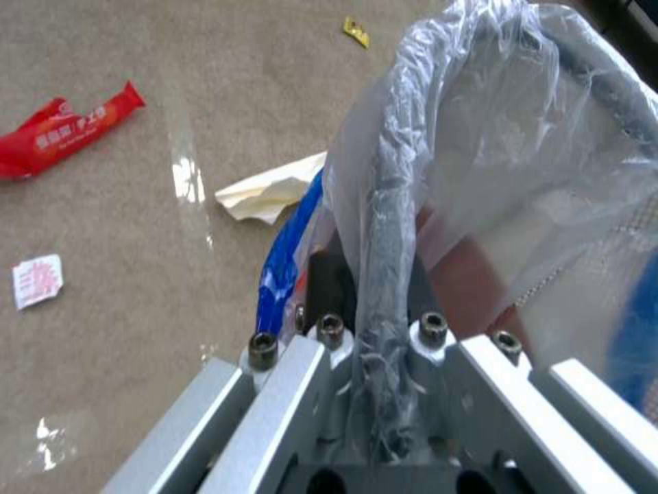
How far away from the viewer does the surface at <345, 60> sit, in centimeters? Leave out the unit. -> 88.6
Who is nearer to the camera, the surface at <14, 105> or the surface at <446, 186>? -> surface at <446, 186>
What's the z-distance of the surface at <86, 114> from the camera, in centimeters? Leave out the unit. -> 53.6
